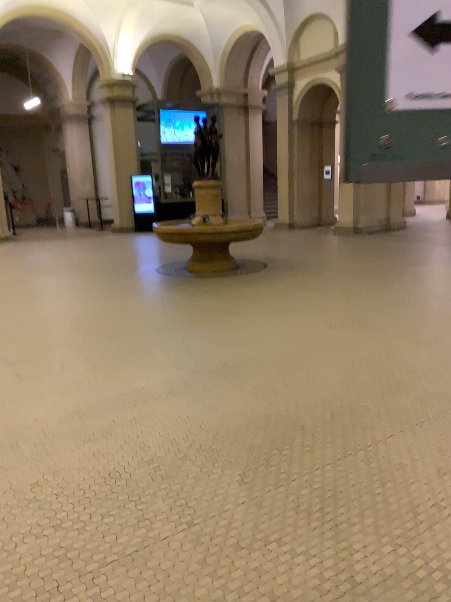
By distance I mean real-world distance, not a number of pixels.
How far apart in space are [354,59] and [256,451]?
2368 mm

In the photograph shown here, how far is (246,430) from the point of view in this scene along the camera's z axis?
294cm

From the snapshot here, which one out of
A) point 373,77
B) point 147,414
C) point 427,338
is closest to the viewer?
point 373,77

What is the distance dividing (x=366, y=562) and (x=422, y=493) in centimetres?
54

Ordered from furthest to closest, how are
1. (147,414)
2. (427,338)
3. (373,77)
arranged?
(427,338), (147,414), (373,77)

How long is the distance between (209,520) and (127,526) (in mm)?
351

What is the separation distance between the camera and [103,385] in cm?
366

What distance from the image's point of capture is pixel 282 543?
201 cm

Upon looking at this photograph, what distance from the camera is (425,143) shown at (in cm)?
60

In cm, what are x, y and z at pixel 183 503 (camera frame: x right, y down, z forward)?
(-19, 95, 227)

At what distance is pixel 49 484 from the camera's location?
2461 mm

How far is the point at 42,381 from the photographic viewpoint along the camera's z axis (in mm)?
3781

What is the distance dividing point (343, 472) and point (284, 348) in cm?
193

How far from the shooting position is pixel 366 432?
2852mm

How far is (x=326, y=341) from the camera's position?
449 cm

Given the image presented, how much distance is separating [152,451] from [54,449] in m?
0.56

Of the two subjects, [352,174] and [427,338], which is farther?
[427,338]

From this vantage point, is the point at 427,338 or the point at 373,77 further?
the point at 427,338

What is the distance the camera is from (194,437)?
2877mm

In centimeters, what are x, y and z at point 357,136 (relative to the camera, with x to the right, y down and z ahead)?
(17, -20, 64)

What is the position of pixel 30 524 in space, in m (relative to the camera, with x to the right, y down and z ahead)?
(-0.84, 1.00, 2.17)

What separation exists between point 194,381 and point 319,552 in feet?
6.22

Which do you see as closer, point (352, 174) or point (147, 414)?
point (352, 174)
